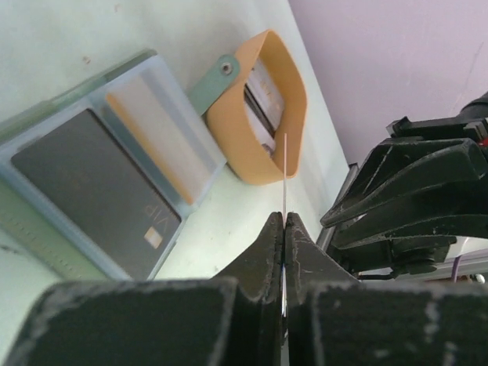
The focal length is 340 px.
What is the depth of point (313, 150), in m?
0.538
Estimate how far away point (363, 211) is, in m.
0.245
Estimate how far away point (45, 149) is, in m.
0.152
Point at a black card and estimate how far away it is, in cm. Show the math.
Pixel: (75, 164)
Endpoints: (47, 134), (166, 247)
Size in pixels = sqrt((166 - 47)^2 + (247 - 134)^2) = 164 px
True size: about 8.5 cm
Distance = focal length * true size / size in pixels = 340 * 8.5 / 164 = 17.6 cm
